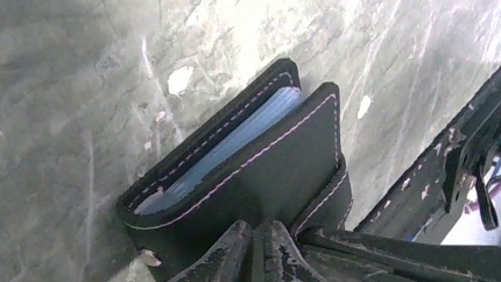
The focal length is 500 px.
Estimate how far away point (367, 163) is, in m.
0.243
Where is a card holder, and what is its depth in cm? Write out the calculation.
Pixel: (282, 178)
Opposite edges: (155, 276), (338, 116)
Apparent size = sqrt((338 - 155)^2 + (276 - 116)^2) = 243 px
Physical size: about 7.8 cm
Depth = focal length * physical size / apparent size = 500 * 7.8 / 243 = 16.0 cm
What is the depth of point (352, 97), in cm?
20.5
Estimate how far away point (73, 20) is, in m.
0.101
